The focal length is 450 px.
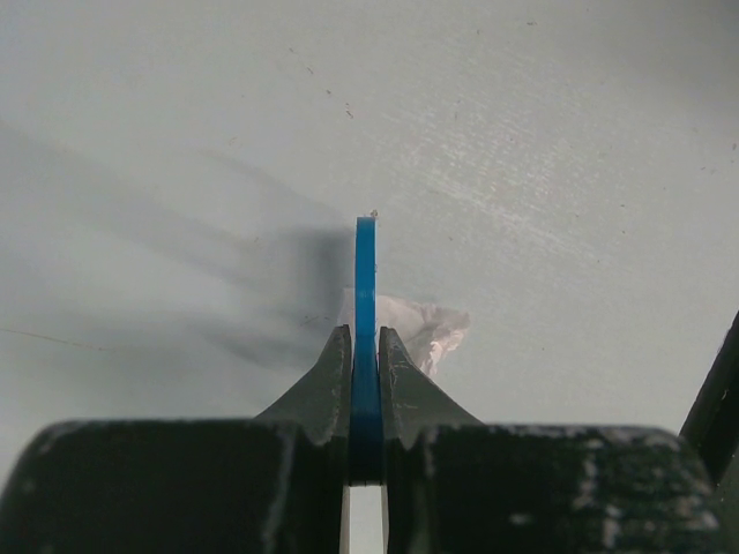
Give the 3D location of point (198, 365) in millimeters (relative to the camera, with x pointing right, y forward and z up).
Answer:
(-100, 252, -49)

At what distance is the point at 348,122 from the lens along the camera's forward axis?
0.252m

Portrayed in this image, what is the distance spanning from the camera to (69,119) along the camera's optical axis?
23.3 centimetres

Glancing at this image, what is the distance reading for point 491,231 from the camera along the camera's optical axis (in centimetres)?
26.9

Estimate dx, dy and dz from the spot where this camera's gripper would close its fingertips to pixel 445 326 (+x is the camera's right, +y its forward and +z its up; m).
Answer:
(0.044, 0.121, -0.011)

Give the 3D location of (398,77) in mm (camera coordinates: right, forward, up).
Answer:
(14, 254, 114)

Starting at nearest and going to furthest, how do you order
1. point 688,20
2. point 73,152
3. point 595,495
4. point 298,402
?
point 595,495
point 298,402
point 73,152
point 688,20

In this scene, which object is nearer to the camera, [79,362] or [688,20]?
[79,362]

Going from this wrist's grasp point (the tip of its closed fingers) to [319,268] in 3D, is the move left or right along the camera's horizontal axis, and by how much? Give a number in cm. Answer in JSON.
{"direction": "left", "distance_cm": 3.0}

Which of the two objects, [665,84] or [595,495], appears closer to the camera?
[595,495]

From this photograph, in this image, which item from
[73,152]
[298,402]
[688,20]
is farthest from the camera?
[688,20]

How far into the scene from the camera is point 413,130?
0.846 feet

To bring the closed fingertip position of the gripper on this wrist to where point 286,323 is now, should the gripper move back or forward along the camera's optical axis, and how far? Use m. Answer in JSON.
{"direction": "forward", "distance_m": 0.107}

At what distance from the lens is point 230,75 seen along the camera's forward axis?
0.793ft

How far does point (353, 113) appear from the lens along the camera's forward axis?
0.828 ft

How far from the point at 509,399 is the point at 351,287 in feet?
0.402

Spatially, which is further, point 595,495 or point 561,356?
point 561,356

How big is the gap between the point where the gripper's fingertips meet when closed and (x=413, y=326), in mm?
121

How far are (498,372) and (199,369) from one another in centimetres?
17.8

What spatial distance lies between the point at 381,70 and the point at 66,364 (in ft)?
0.784

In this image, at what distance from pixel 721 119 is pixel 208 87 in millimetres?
315

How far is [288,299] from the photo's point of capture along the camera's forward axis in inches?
10.07

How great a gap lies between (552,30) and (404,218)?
0.468ft

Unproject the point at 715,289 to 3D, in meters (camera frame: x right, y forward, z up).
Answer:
(0.227, 0.295, -0.007)

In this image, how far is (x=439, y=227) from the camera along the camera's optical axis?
265mm

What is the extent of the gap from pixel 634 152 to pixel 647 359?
0.134m

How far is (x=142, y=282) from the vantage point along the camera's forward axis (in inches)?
9.62
